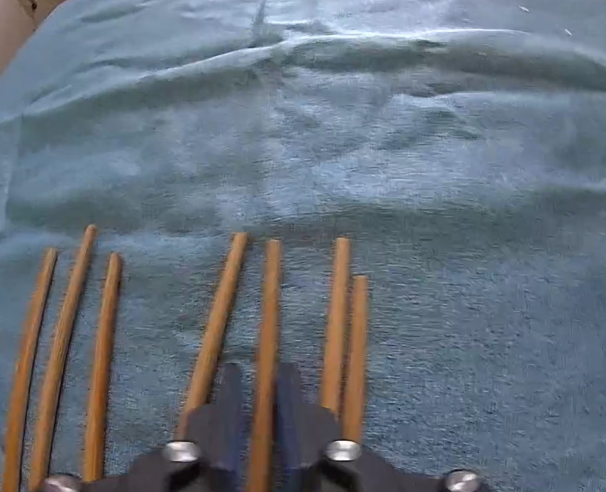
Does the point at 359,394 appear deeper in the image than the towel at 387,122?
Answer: no
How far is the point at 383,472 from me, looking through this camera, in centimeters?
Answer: 7.2 centimeters
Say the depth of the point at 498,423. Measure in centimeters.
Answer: 10.8 centimeters
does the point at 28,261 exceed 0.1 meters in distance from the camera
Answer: yes
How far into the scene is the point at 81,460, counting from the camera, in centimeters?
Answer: 11.7 centimeters
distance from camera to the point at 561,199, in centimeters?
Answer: 13.7 centimeters
